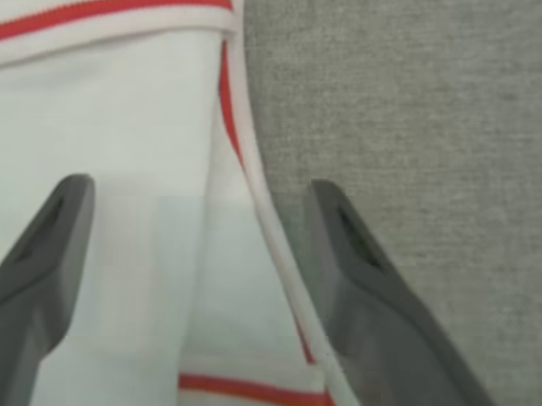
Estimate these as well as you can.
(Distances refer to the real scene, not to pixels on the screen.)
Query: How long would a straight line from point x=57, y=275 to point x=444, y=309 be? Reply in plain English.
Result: Estimated: 84 mm.
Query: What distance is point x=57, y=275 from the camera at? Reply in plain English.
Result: The depth is 79 mm.
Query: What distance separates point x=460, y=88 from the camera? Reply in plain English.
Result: The depth is 128 mm.
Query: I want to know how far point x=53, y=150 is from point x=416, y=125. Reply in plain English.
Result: Approximately 82 mm.
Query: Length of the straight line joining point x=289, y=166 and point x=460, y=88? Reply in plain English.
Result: 43 mm or so.
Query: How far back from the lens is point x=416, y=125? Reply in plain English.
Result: Estimated at 127 mm.
